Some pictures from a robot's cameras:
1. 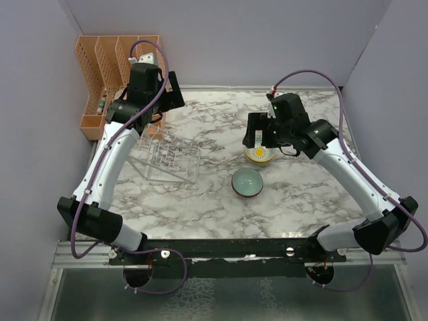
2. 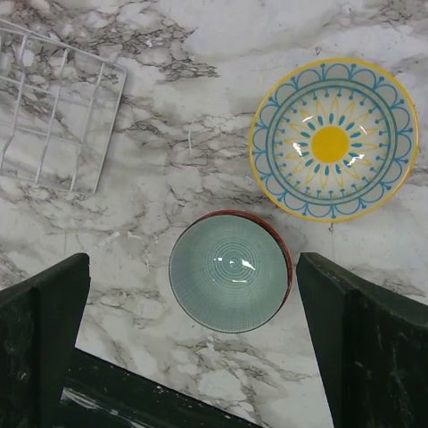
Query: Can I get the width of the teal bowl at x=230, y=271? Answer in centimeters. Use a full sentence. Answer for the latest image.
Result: To fit around the teal bowl at x=230, y=271, the fingers should spread 11.3 centimetres.
